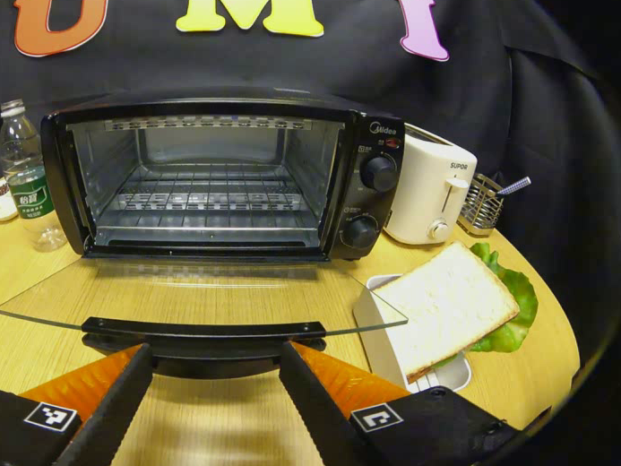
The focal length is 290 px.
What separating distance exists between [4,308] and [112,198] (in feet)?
0.652

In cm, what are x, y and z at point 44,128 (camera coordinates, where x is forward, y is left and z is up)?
(14.0, 20.4, 10.0)

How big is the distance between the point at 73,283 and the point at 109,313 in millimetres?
69

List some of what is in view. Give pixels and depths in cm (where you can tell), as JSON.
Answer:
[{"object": "water bottle", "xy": [29, 178]}, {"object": "sandwich", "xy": [448, 308], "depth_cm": 22.0}, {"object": "white toaster", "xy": [428, 185], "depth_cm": 32.5}, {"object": "wire holder", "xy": [482, 205]}, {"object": "black handle", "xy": [203, 330], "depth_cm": 13.3}, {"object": "white dish", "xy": [381, 339], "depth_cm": 20.5}]

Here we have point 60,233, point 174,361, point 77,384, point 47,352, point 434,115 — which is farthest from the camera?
point 434,115

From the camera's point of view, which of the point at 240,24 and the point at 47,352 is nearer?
the point at 47,352

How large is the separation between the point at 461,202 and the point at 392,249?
4.83 inches

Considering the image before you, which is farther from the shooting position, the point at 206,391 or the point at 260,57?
the point at 260,57

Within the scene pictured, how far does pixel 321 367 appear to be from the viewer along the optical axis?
12.0 cm

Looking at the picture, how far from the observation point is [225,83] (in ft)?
1.690

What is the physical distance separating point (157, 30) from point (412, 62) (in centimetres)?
60.9

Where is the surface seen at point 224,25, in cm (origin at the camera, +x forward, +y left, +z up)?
(44.7, 13.7, 51.2)

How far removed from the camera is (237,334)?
5.36 inches

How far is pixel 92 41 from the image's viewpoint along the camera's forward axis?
35.2cm

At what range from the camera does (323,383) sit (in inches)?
4.17

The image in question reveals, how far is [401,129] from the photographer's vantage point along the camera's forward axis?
0.751ft

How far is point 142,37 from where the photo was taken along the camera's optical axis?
398 mm

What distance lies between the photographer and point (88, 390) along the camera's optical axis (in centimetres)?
6.9
